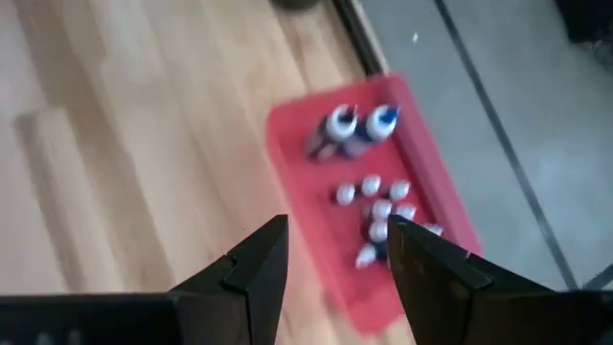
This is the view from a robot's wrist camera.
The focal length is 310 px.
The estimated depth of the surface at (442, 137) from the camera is 1.54 meters.
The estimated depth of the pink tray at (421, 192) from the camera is 0.42 meters.
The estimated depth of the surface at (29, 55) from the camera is 0.32 meters.
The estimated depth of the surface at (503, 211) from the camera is 1.56 meters.
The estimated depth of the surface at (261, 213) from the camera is 0.36 meters.
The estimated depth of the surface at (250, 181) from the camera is 0.36 meters.
